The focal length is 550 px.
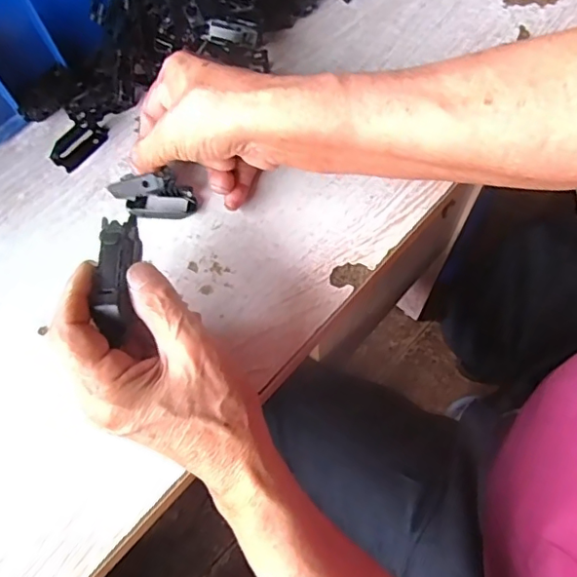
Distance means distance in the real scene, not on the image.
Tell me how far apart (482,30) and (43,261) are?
1.271 ft

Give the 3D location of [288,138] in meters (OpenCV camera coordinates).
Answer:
(0.000, -0.085, 0.311)

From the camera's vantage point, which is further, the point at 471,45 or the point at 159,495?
the point at 471,45

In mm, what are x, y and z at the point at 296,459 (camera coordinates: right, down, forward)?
(8, 173, 551)

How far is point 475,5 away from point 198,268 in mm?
320

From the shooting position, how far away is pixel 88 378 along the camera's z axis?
0.876 ft

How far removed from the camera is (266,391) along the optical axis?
347 mm

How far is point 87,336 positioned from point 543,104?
25.3 centimetres

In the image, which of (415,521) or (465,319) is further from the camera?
(465,319)

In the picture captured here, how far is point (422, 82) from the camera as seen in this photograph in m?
0.288

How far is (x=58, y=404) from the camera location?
1.146 feet

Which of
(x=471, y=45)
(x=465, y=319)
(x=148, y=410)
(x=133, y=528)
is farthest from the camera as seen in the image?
(x=465, y=319)

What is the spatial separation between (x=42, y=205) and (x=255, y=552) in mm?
286

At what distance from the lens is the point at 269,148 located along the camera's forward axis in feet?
1.071

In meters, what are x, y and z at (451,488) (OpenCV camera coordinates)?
(0.138, 0.169, 0.460)

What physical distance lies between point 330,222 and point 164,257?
0.393 ft

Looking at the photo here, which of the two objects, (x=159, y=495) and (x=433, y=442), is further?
(x=433, y=442)

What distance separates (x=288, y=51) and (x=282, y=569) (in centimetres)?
38.0

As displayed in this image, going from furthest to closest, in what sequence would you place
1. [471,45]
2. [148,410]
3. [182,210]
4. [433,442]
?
[433,442]
[471,45]
[182,210]
[148,410]

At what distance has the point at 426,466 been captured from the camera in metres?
0.489

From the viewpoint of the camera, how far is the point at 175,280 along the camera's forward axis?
377 millimetres

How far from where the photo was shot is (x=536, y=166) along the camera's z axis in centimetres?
28.3

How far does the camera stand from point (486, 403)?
47.3 centimetres
